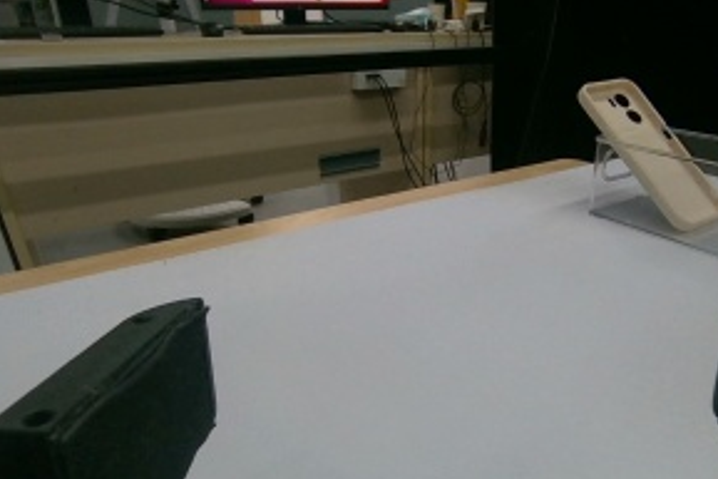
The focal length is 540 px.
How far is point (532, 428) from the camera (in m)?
0.252
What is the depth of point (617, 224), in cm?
49.8
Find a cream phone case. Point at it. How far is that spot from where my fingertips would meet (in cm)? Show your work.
Where the fingertips would meet: pixel (451, 321), depth ≈ 11.4 cm
Cream phone case: pixel (684, 194), depth ≈ 49.1 cm
Forward = object depth − fingertip depth = 49.1 − 11.4 = 37.7 cm
Right of the fingertips ≈ 24.5 cm
Down from the fingertips ≈ -9.1 cm
Straight-line distance = √(forward² + right² + down²) = √(37.7² + 24.5² + (-9.1)²) = 45.9 cm
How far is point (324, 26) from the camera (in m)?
1.745
